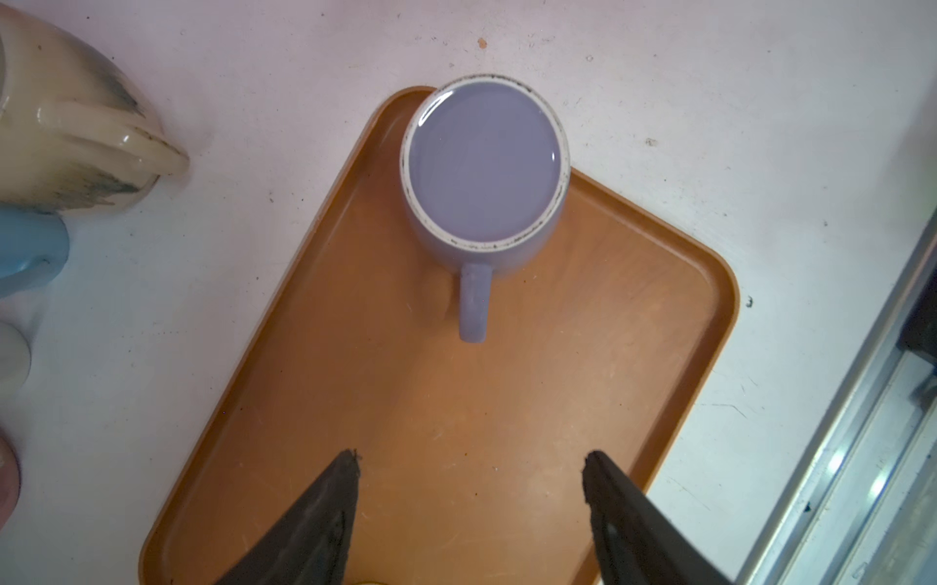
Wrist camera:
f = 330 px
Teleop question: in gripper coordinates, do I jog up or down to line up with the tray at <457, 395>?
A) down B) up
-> A
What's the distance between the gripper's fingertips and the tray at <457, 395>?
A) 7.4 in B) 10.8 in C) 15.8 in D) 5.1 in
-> D
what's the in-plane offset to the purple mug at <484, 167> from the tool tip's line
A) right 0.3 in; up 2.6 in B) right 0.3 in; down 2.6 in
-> A
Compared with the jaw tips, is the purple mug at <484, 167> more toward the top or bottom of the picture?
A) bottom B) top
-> B
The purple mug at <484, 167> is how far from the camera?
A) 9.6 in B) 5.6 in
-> B
